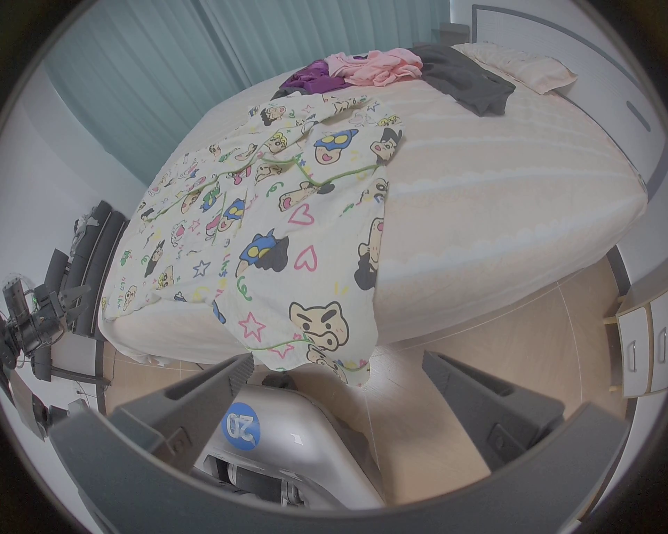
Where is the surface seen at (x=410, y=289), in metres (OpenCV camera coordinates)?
(0.061, 0.017, 0.136)

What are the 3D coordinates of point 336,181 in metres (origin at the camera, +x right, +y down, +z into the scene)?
(0.003, -0.085, 0.171)

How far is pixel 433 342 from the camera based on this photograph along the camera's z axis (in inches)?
17.65

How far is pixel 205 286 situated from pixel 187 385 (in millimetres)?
141

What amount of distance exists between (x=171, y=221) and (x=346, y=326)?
34.2 centimetres

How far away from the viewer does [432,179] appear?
15.7 centimetres

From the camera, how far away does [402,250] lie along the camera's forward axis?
0.458 ft

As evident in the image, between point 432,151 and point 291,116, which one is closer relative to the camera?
point 432,151

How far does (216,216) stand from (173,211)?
0.156 m

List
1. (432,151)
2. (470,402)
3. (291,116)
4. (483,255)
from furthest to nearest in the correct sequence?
(291,116), (432,151), (483,255), (470,402)

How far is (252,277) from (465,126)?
13.72 inches

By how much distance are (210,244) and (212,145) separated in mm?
304

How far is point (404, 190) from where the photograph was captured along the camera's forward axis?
0.522 ft

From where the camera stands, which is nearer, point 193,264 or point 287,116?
point 193,264

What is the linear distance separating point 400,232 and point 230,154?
0.340m

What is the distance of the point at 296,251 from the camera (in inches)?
5.90

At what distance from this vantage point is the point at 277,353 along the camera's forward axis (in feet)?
0.520

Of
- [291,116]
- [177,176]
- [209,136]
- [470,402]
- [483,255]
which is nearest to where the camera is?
[470,402]

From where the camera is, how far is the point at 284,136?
9.71 inches

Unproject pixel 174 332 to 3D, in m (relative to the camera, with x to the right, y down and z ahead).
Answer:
(-0.202, 0.083, 0.174)

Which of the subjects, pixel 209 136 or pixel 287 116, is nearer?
pixel 287 116

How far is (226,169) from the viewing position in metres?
0.253

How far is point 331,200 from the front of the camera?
0.165 meters
